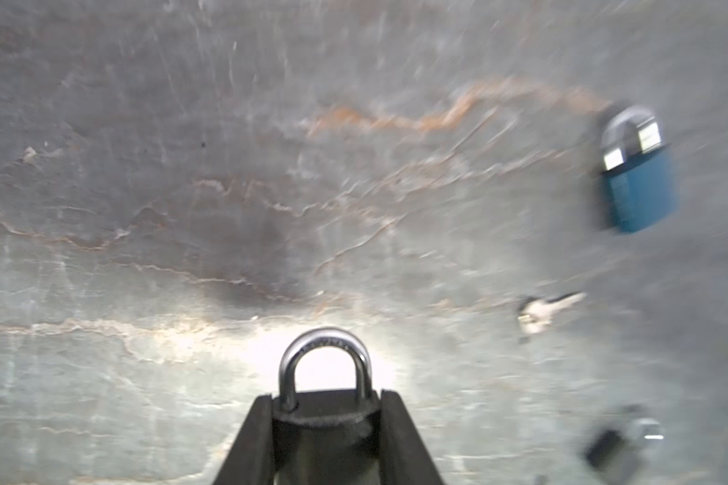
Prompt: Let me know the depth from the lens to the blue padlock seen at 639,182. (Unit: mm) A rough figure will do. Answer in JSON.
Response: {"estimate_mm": 170}

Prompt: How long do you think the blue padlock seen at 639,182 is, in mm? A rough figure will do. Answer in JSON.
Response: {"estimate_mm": 65}

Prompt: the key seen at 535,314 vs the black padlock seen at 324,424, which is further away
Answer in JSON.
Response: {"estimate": "key"}

